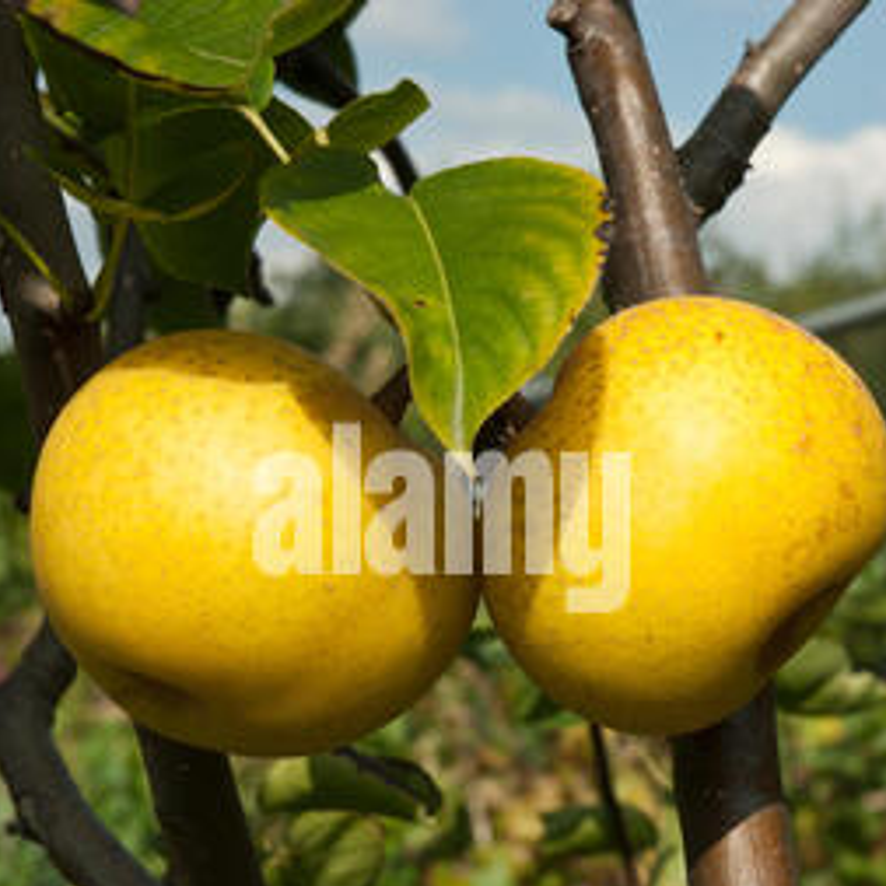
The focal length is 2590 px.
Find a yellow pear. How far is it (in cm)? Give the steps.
Pixel: (222, 544)
Endpoints: (85, 386), (393, 716)
Size in pixels = sqrt((393 - 85)^2 + (716 - 386)^2) = 451 px
Real size: about 7.5 cm
Distance from the camera = focal length * real size / size in pixels = 2590 * 7.5 / 451 = 43.1 cm
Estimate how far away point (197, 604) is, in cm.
42.4
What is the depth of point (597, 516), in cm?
43.5
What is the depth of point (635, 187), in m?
0.486
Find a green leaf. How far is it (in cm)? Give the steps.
Pixel: (457, 267)
Endpoints: (274, 169), (569, 327)
Size in pixels = sqrt((569 - 274)^2 + (327 - 169)^2) = 335 px
Real size: about 5.2 cm
Distance from the camera = focal length * real size / size in pixels = 2590 * 5.2 / 335 = 40.2 cm
